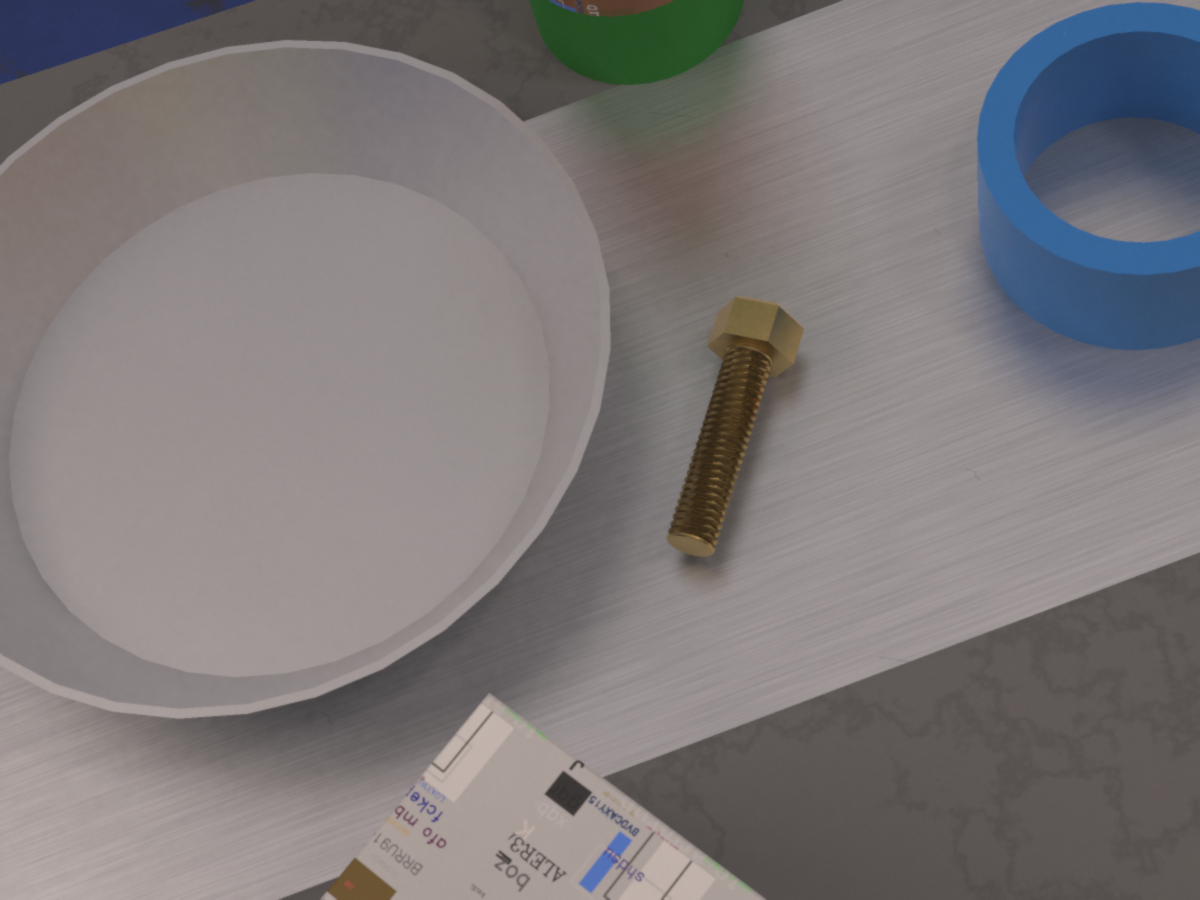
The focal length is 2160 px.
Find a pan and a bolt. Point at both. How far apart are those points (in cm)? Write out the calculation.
Pan: at (280, 373), depth ≈ 72.5 cm
Bolt: at (730, 414), depth ≈ 67.3 cm
Difference across the image ≈ 14.9 cm
Depth difference = 72.5 − 67.3 = 5.2 cm
Straight-line distance = √(difference across the image² + depth difference²) = √(14.9² + 5.2²) = 15.8 cm
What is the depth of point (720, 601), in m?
0.668
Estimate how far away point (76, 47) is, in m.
1.701
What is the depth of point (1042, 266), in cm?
65.7
